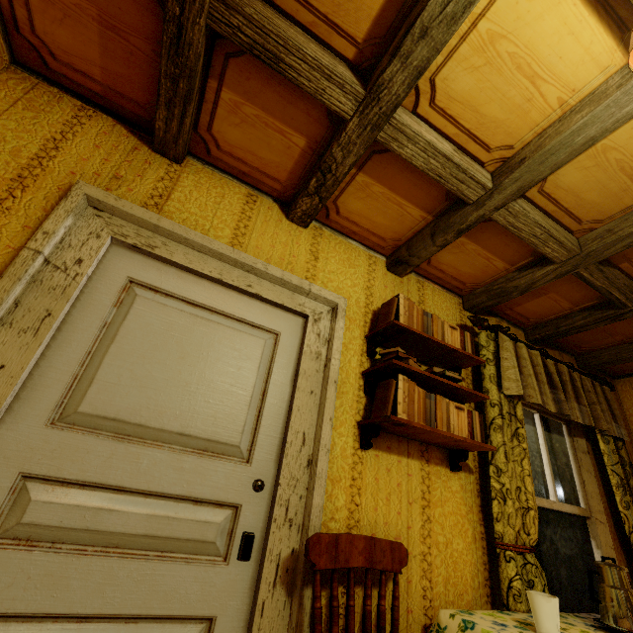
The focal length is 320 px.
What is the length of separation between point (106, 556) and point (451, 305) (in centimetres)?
260

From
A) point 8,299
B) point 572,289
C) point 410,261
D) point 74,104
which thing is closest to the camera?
point 8,299

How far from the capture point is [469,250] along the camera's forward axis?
7.52 feet

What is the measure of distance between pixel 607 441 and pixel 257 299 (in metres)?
3.18

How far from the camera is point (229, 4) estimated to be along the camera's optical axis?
1.22m

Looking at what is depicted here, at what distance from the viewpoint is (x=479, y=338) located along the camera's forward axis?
2426 mm

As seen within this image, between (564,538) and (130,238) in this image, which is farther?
(564,538)

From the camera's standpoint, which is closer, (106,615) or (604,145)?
(106,615)

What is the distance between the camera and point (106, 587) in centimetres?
110

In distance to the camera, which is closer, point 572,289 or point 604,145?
point 604,145

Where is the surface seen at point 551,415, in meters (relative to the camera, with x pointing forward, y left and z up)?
(2.78, -2.06, -0.87)

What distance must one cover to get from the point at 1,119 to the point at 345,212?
182cm

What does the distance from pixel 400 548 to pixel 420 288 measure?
1743 mm

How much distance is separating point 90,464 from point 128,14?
190 centimetres

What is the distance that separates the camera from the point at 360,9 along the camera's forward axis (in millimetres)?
1264

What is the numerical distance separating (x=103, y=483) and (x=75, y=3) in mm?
2021

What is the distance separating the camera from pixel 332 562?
1278mm

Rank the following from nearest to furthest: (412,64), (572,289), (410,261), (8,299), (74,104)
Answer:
(8,299)
(412,64)
(74,104)
(410,261)
(572,289)

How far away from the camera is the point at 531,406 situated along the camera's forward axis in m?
2.69

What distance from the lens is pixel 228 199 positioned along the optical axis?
6.40ft

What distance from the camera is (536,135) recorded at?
1.57 metres

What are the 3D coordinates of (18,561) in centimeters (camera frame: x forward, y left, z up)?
(103, 97, -80)

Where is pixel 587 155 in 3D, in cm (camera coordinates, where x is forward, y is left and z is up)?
(161, -138, 82)
